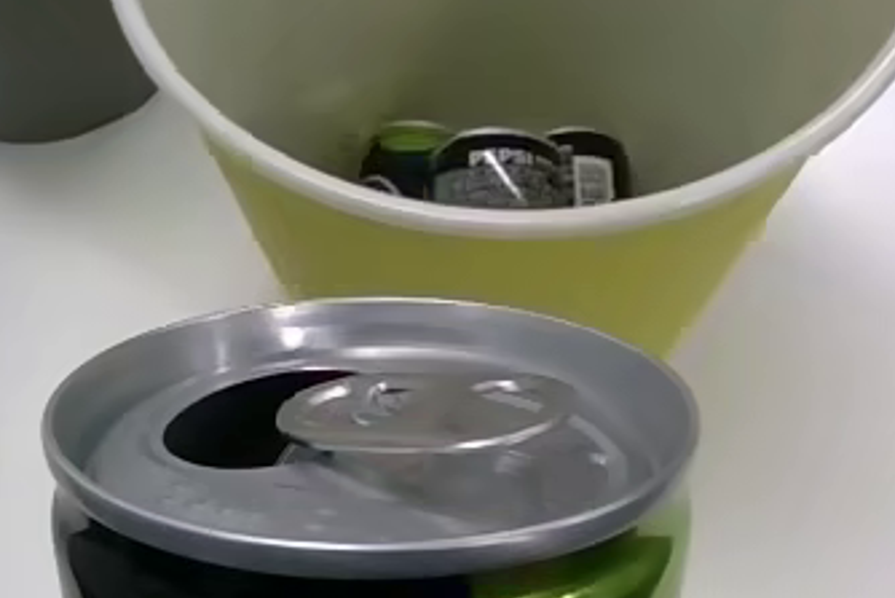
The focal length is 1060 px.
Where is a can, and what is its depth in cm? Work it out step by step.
Position in the image: (480, 164)
Endpoints: (432, 167), (564, 167)
Span in the image = 564 - 432 = 132 px
Actual span ≈ 5.3 cm
Depth = focal length * actual span / span in the image = 1060 * 5.3 / 132 = 42.6 cm
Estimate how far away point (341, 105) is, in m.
0.43
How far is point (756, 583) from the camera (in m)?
0.41
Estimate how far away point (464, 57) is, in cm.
44.3
